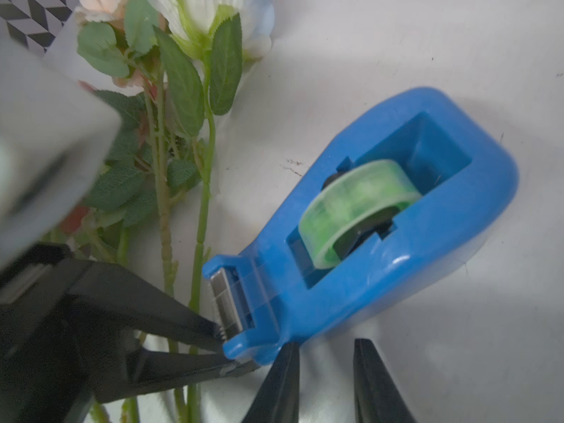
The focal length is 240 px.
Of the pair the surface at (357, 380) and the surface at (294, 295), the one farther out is the surface at (294, 295).
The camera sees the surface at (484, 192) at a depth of 7 centimetres.
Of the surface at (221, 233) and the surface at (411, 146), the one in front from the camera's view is the surface at (411, 146).
